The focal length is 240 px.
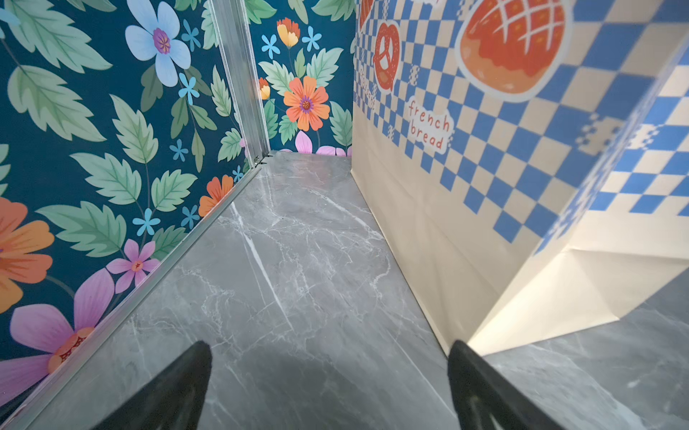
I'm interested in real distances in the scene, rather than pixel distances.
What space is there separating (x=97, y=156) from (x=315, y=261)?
0.791ft

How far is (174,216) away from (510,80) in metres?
0.371

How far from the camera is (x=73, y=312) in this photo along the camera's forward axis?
23.3 centimetres

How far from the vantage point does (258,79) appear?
447 mm

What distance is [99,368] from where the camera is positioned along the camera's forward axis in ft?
0.622

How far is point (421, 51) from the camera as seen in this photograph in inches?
6.42

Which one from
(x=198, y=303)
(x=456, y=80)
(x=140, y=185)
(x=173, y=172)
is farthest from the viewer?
(x=173, y=172)

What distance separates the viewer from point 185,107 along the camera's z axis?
328 mm

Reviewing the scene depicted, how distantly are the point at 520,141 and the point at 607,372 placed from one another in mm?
191

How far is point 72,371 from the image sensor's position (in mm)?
191

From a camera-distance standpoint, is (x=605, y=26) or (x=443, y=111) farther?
(x=443, y=111)

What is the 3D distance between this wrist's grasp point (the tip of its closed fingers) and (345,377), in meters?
0.102

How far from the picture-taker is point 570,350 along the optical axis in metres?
0.184

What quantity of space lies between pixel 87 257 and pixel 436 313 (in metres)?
0.335

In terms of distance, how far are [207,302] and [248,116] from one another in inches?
12.85

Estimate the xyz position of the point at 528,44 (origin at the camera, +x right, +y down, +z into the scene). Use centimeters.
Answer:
(7.8, -6.4, 9.5)

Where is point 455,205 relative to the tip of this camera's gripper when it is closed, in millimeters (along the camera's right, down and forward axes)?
(79, -58, 59)

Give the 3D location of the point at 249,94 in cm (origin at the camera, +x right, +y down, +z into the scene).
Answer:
(-14.9, -20.8, 43.8)

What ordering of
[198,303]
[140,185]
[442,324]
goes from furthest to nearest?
[140,185], [198,303], [442,324]

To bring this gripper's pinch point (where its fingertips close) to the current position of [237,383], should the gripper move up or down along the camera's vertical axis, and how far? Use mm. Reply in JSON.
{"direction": "down", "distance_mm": 63}

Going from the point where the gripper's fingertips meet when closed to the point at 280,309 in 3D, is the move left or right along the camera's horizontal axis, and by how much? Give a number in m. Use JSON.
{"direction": "left", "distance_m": 0.046}

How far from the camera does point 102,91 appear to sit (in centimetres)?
23.8

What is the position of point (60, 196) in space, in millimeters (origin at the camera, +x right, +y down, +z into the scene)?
(-246, -17, 217)

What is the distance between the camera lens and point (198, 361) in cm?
8.6

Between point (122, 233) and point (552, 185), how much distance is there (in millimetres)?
367

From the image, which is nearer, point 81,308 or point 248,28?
point 81,308

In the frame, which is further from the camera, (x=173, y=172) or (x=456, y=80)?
(x=173, y=172)
